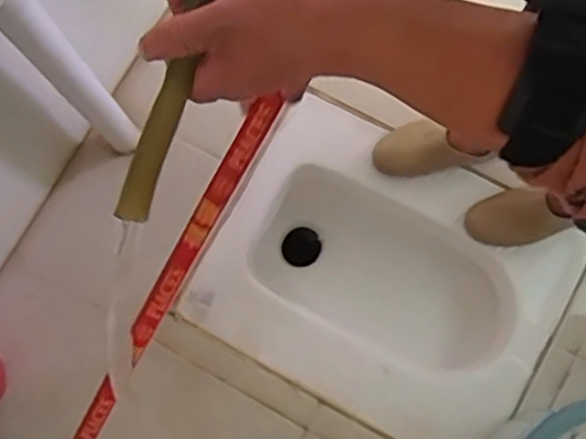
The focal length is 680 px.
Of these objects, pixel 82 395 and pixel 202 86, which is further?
pixel 82 395

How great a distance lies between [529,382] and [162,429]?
0.545 m

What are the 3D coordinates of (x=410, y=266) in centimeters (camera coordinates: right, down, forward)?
(18.4, 7.4, 107.7)

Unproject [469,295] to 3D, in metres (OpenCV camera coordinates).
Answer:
(0.274, 0.118, 1.068)

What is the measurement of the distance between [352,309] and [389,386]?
129mm

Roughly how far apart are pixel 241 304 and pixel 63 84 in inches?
16.42

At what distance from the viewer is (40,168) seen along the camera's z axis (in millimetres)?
999

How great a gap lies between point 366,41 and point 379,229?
0.809m

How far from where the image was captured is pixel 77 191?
105.7 centimetres

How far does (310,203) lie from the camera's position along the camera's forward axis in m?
1.141

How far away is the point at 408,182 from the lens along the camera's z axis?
1083 mm

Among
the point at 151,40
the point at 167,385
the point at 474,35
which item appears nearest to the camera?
the point at 474,35

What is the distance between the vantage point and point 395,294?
42.19 inches

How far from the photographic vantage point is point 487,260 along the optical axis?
1073 millimetres

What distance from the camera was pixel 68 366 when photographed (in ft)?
3.392

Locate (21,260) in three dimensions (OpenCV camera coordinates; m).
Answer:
(-0.416, 0.064, 1.031)

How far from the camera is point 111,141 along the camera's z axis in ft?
3.518

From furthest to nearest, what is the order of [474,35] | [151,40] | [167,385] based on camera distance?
[167,385], [151,40], [474,35]

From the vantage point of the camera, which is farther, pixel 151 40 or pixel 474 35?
pixel 151 40

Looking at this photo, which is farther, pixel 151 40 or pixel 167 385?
pixel 167 385

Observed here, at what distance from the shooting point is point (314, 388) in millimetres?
1036

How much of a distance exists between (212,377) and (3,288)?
344 mm

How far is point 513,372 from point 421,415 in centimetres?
15.3
